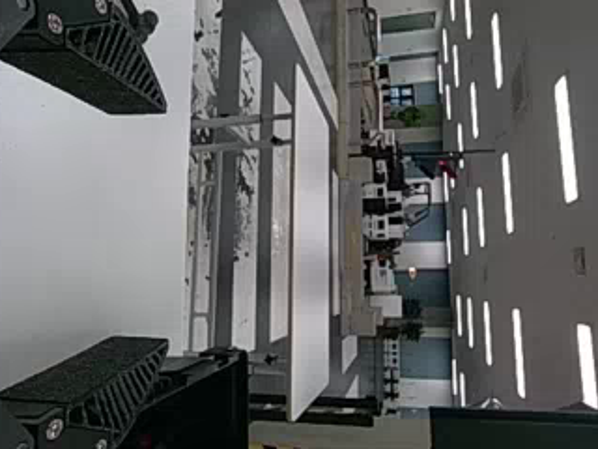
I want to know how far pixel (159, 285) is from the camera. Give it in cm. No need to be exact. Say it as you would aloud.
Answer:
sixty centimetres
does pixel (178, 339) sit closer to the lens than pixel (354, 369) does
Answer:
yes
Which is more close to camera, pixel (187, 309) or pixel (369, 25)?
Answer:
pixel (187, 309)
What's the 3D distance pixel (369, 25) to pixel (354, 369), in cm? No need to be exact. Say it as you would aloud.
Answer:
seven hundred one centimetres
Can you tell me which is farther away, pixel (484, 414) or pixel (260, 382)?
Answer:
pixel (260, 382)
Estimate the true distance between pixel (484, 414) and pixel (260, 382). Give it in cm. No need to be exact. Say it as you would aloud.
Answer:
one hundred eighty-one centimetres
